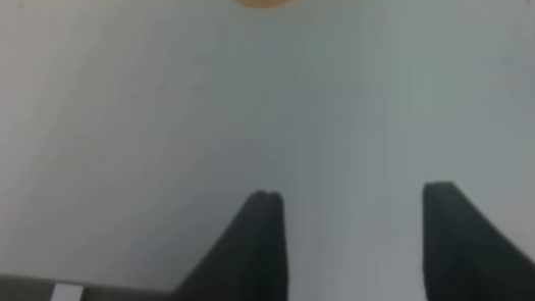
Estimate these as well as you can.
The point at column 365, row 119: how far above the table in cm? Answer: Roughly 0.0 centimetres.
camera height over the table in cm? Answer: Roughly 34.2 centimetres.
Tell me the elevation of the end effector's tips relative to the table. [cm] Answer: Roughly 22.8 centimetres.
